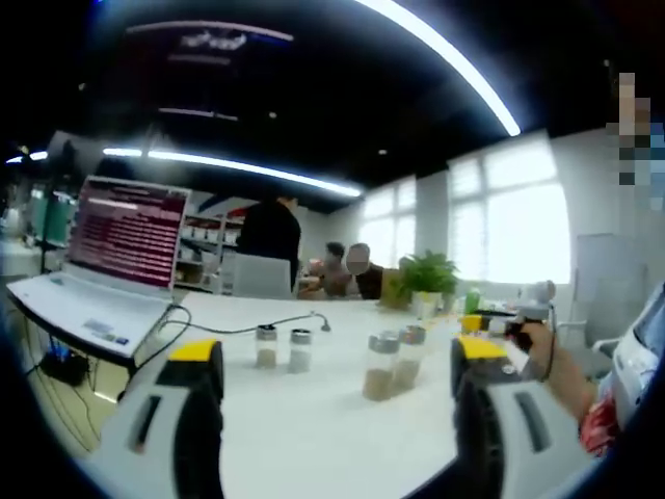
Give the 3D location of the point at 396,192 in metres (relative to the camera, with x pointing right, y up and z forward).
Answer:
(1.088, 1.013, 3.895)

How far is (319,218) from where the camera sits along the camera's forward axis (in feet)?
19.87

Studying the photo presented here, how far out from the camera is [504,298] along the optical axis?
1.89 m

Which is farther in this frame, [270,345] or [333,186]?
[333,186]

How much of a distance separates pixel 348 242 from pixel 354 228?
40.0cm

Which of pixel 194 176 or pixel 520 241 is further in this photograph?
pixel 194 176

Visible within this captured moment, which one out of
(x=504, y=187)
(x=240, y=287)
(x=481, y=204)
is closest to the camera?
(x=240, y=287)

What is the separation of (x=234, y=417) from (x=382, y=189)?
4437 mm

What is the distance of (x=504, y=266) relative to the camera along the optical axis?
1.97 meters

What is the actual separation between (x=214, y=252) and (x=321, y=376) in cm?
509.1

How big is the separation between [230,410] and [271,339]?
7.39 inches

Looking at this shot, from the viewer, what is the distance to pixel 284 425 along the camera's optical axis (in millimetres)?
218

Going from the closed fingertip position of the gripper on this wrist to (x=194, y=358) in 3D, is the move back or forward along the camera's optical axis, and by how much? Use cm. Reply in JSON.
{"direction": "back", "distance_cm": 5.2}

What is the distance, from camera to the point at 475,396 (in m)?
0.05

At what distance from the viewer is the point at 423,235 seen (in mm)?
3175

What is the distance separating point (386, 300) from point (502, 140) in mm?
2610

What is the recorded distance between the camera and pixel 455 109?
182.5 cm

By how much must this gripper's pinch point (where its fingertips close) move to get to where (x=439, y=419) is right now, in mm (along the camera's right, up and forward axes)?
(160, -221, 107)

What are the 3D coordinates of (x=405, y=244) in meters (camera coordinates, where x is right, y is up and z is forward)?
(1.130, 0.032, 3.531)

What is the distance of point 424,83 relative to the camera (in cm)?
160.5

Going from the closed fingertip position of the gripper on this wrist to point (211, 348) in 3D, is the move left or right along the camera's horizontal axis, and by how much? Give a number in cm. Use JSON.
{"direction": "left", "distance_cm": 5.9}

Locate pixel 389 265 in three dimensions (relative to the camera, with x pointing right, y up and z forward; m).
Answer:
(0.913, -0.341, 3.838)

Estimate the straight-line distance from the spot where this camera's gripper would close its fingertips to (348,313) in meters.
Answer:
1.00

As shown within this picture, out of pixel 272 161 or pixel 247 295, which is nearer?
pixel 247 295

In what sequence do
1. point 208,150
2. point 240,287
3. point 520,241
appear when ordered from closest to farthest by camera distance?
point 240,287, point 520,241, point 208,150

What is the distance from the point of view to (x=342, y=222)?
18.271 feet

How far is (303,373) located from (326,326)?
1.083ft
